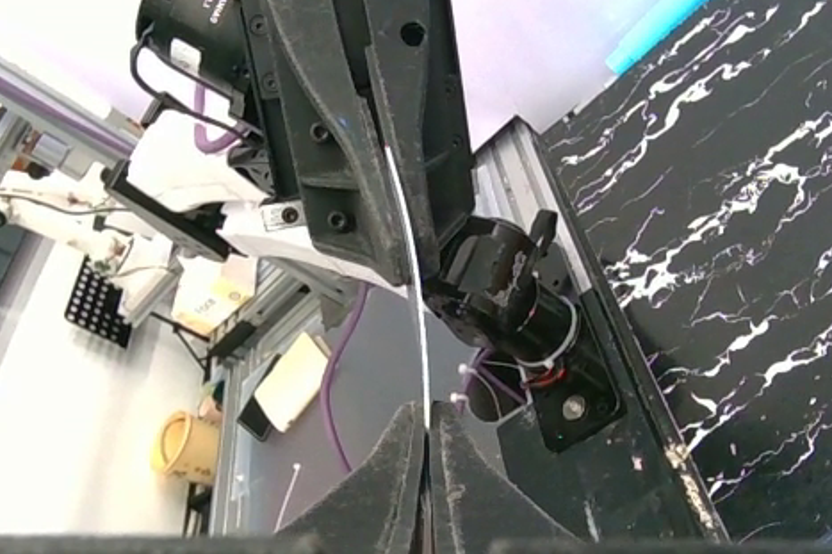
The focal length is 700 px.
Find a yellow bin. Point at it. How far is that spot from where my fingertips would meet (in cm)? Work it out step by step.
Where the fingertips would meet: at (428, 419), depth ≈ 14.9 cm
Yellow bin: at (187, 442), depth ≈ 249.4 cm
Forward = object depth − fingertip depth = 249.4 − 14.9 = 234.5 cm
Right of the fingertips ≈ -88.4 cm
Down from the fingertips ≈ 39.7 cm
Total distance = √(forward² + right² + down²) = √(234.5² + (-88.4)² + 39.7²) = 253.7 cm
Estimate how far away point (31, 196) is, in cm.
125.5
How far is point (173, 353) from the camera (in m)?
2.989
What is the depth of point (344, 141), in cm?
19.2
